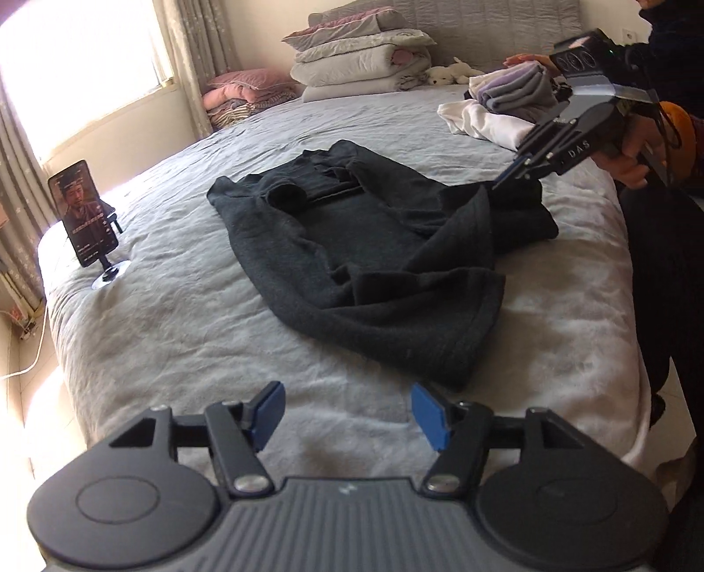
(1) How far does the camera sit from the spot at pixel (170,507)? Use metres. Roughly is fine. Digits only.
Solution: 0.05
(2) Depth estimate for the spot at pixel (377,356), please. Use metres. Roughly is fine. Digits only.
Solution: 0.19
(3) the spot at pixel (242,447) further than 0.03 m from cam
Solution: Yep
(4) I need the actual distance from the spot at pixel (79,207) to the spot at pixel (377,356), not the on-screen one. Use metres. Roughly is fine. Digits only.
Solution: 0.50
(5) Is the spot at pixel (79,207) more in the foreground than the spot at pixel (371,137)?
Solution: Yep
